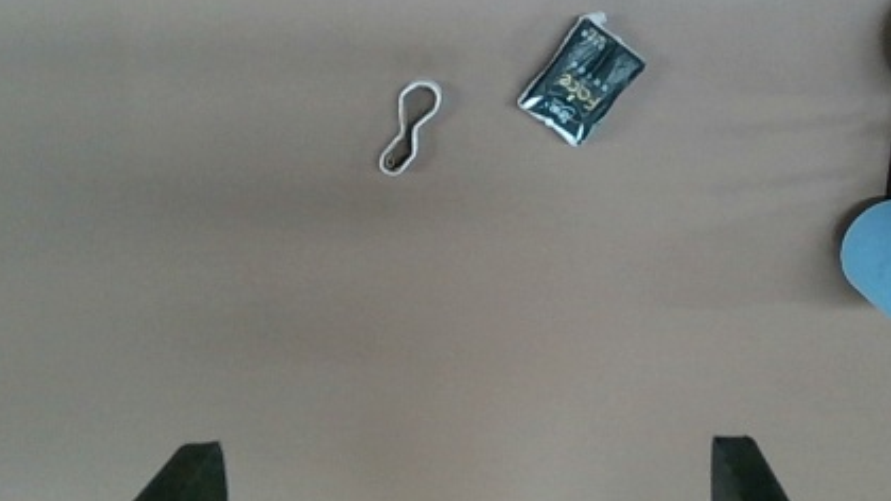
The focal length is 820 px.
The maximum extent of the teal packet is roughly eight centimetres.
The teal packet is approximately five centimetres in width.
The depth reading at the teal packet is fifty-five centimetres.
